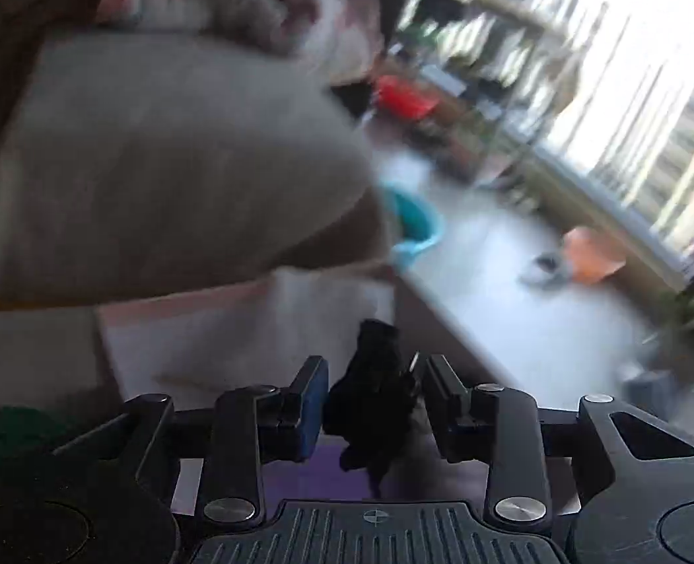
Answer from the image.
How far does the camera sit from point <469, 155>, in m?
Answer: 2.15 meters
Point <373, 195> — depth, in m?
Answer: 0.34 meters
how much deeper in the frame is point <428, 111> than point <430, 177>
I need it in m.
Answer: 0.43 meters
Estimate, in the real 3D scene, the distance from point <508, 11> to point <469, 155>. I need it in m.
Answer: 0.69 meters
